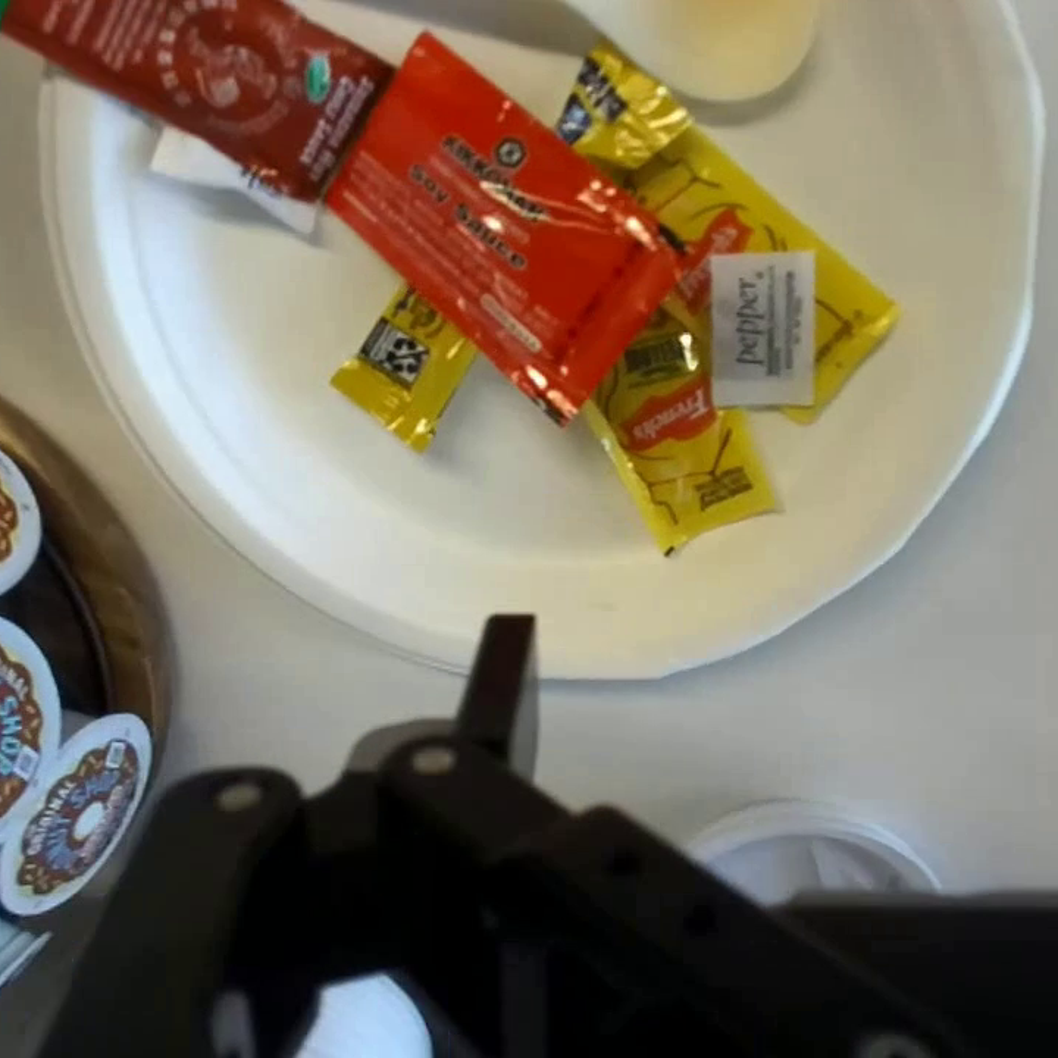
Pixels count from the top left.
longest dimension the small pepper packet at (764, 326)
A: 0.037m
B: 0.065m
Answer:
A
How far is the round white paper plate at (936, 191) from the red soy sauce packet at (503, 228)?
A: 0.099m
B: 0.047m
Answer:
A
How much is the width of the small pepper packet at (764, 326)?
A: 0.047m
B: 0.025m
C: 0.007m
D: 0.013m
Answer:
B
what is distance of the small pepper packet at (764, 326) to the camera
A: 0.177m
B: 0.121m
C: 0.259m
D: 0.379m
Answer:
C
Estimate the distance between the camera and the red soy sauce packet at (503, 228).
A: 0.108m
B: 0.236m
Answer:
B
